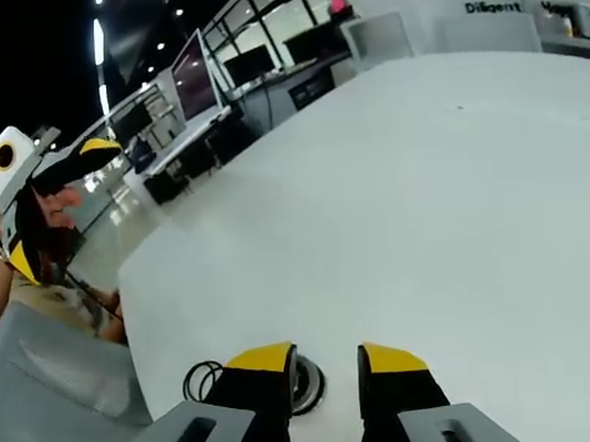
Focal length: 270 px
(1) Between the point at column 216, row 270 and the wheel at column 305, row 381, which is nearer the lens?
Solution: It's the wheel at column 305, row 381.
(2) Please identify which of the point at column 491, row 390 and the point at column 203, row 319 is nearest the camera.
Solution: The point at column 491, row 390 is closest.
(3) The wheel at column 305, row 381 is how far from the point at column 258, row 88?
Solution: Close to 242.6 cm.
